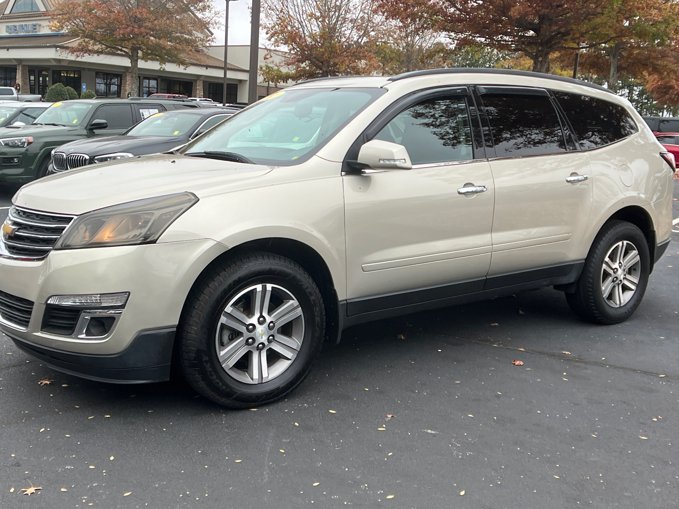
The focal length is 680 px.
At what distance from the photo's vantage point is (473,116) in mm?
4524

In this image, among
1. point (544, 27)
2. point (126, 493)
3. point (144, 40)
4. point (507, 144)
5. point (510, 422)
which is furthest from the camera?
point (144, 40)

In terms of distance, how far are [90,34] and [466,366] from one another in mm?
30330

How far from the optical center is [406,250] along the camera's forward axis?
4.08 metres

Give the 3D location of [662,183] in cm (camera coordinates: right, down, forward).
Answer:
(262, -57, 557)

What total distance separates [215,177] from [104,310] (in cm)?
92

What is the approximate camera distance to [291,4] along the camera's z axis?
84.9 ft

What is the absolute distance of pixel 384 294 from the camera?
13.4ft

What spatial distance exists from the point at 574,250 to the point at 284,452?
2.84 meters

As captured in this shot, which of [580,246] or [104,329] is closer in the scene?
[104,329]

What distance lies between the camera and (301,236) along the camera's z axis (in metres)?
3.62

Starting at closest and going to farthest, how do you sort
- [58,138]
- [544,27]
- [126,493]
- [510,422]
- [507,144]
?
[126,493]
[510,422]
[507,144]
[58,138]
[544,27]

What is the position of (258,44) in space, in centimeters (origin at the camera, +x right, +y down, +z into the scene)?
(-169, -434, 1404)

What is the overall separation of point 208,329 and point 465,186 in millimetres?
1893

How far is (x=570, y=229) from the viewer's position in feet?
16.2

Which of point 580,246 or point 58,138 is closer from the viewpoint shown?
point 580,246

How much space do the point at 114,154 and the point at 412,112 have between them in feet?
20.1

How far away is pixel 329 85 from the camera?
466cm

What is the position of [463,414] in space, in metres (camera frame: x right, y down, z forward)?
(0.67, 0.86, 3.68)

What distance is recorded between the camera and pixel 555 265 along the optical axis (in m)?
4.95

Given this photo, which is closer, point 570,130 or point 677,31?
point 570,130

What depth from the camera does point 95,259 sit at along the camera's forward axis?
3.15 m

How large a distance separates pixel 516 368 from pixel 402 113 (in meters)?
1.78
